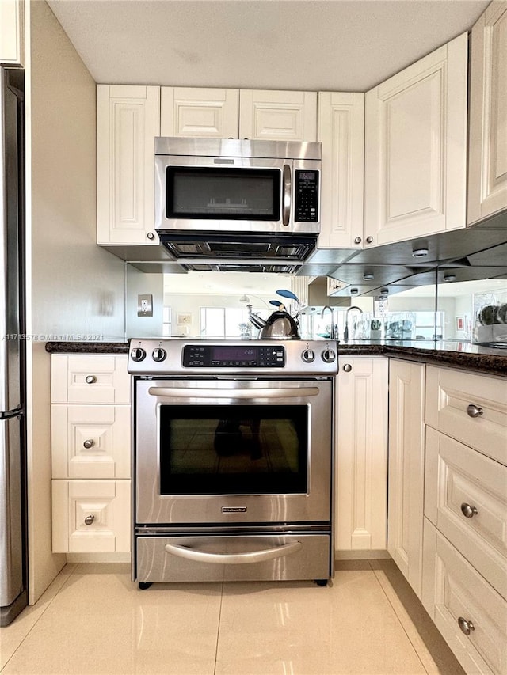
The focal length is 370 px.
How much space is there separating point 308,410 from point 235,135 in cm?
127

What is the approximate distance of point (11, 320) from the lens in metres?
1.22

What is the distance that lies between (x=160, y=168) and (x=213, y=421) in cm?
113

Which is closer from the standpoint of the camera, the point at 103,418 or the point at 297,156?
the point at 103,418

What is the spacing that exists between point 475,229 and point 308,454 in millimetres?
1094

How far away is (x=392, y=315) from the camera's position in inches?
84.2

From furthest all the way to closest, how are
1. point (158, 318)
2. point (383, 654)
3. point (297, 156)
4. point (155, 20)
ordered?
point (158, 318) → point (297, 156) → point (155, 20) → point (383, 654)

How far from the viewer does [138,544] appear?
1.34 m

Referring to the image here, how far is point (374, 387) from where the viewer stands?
1.45 metres

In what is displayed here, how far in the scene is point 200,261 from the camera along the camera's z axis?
2025 mm

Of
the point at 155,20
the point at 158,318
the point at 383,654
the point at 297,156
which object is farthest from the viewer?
the point at 158,318

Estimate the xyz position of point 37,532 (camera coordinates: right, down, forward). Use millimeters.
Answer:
(-760, 686, 1300)

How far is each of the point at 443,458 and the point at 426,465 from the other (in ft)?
0.36

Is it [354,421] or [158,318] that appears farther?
[158,318]

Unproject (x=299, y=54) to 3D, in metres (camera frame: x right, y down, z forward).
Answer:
(0.19, -1.15, 1.50)

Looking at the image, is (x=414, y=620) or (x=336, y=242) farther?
(x=336, y=242)

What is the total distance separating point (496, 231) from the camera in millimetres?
1509

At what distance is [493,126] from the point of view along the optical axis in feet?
4.20

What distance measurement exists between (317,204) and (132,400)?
1.16 meters

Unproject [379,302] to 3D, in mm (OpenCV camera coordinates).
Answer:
(739, -205, 2174)

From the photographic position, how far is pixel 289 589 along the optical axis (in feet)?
4.49

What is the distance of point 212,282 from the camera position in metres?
2.08

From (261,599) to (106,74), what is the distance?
2.23 metres
